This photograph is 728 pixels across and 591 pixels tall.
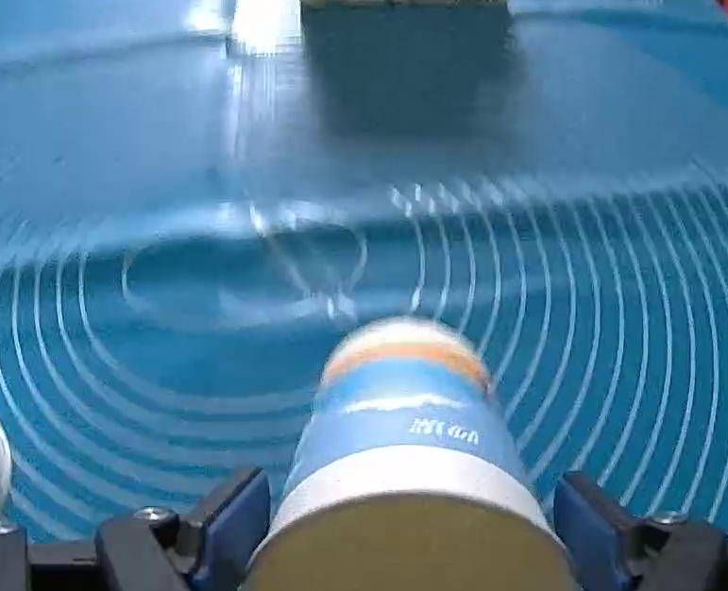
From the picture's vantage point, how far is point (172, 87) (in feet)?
1.17

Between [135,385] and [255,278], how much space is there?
6.2 centimetres

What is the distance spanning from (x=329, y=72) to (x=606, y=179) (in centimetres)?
15.6

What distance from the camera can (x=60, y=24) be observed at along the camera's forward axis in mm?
412

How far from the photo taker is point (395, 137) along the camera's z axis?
0.33m

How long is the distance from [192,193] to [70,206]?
0.06m

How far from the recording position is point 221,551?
10.7cm

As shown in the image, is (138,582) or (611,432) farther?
(611,432)

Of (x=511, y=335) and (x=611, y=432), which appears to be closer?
(x=611, y=432)

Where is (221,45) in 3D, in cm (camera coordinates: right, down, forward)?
(-8.3, -14.3, 38.2)

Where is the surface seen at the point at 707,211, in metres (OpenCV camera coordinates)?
(0.158, -0.040, 0.298)

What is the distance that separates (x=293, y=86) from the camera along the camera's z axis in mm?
354

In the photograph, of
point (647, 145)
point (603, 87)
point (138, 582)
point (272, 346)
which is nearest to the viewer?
point (138, 582)

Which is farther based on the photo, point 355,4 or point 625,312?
point 355,4

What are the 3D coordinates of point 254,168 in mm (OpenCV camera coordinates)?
(-50, -57, 312)

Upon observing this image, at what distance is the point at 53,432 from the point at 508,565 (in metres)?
0.18

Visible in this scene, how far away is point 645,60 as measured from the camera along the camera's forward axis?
38.3 cm

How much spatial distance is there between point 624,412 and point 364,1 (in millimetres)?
301

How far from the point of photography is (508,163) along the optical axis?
316mm

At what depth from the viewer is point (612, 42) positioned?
0.40 meters

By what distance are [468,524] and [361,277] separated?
0.575 feet

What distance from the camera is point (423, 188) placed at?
11.94 inches

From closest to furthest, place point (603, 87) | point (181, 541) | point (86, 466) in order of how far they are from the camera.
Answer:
point (181, 541)
point (86, 466)
point (603, 87)
